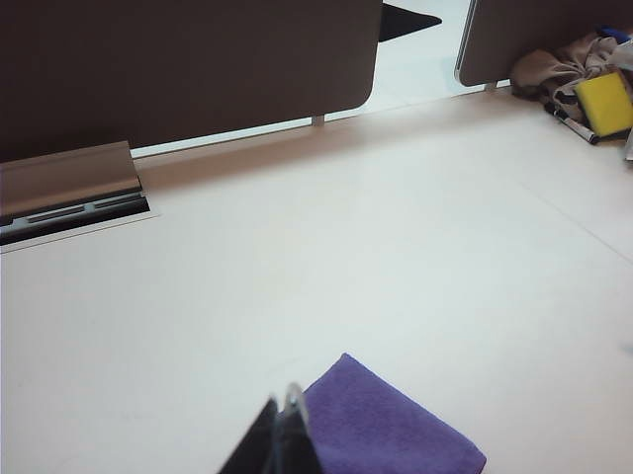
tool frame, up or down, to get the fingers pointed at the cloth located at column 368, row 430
Down
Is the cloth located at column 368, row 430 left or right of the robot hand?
Right
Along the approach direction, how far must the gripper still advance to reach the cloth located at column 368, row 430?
~17.9 centimetres
